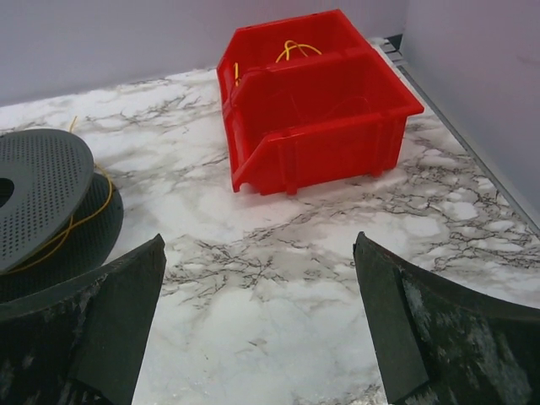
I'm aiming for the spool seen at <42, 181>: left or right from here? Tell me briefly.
The answer is left.
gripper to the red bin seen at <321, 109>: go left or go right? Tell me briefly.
Easy: right.
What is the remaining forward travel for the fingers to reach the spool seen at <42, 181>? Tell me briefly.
The spool seen at <42, 181> is 13.0 centimetres ahead.
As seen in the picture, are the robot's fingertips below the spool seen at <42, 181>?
Yes.
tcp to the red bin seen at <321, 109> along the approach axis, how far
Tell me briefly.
It's 26.1 centimetres.
